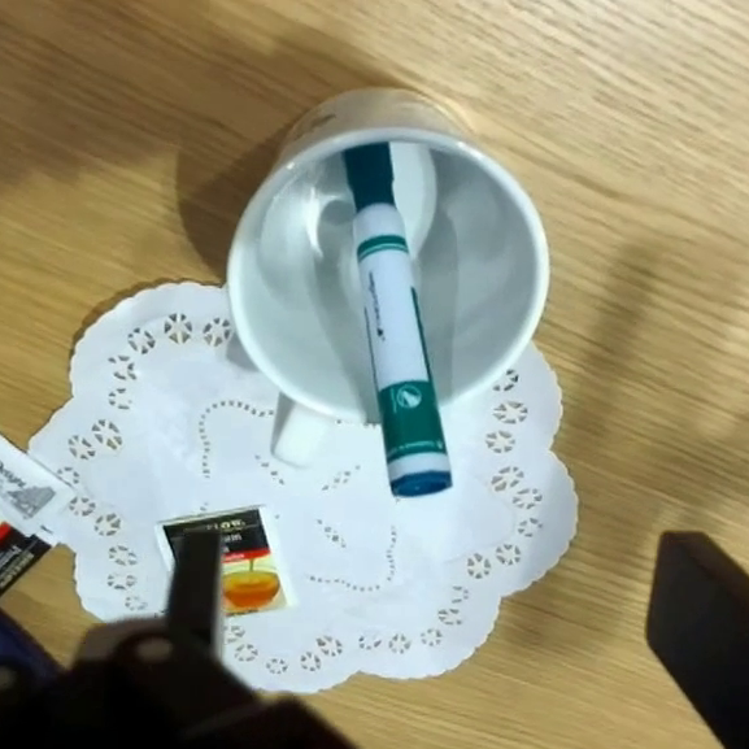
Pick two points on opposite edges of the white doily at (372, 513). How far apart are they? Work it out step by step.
Real size ≈ 25.0 cm
Endpoints: (30, 448), (563, 550)
Size in the image = √((563 - 30)² + (550 - 448)²) = 543 px
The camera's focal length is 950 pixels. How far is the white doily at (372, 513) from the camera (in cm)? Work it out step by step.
Distance from the camera = focal length · real size / size in the image = 950 · 25.0 / 543 = 43.7 cm
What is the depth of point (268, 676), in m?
0.50
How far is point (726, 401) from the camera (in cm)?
40.1
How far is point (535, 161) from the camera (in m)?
0.35
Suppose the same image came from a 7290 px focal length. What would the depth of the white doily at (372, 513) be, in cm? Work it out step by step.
Distance from the camera = focal length · real size / size in the image = 7290 · 25.0 / 543 = 335.6 cm
